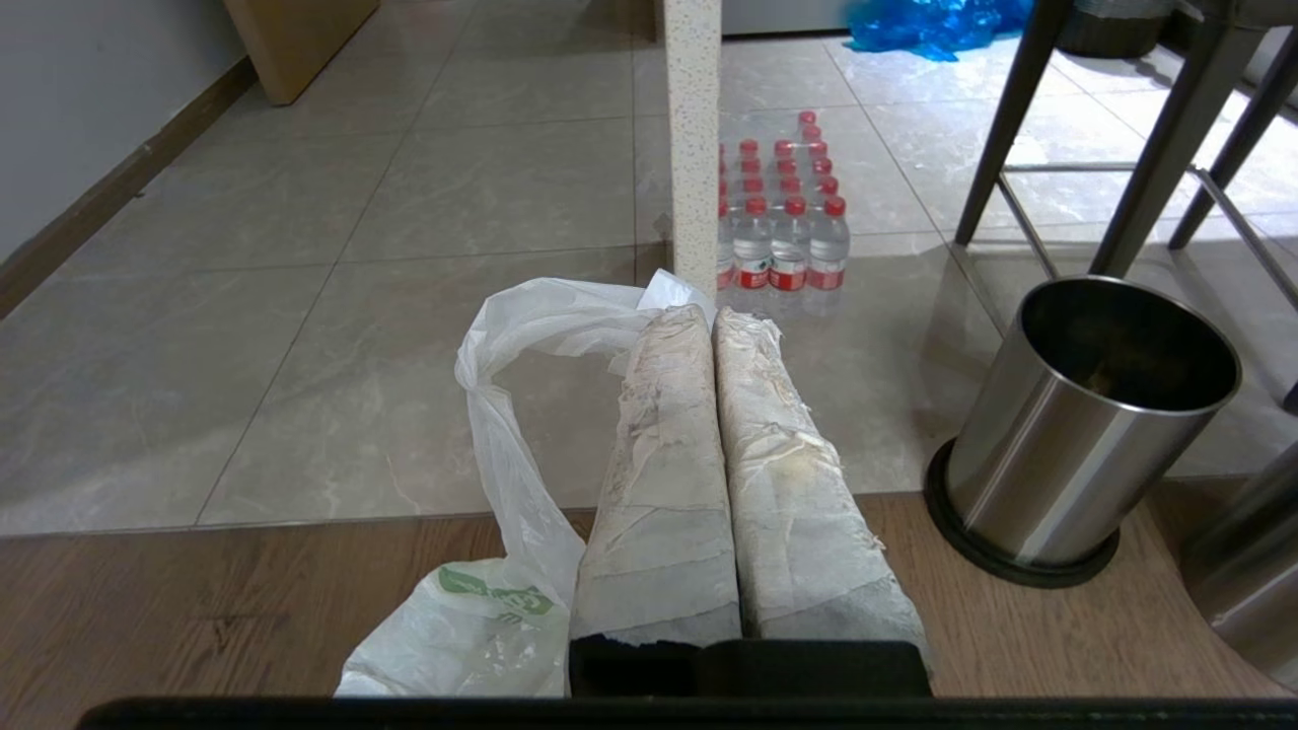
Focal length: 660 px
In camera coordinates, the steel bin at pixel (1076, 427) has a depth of 62.7 cm.
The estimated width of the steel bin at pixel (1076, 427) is 19.8 cm.
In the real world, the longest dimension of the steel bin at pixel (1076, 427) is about 33.4 cm.
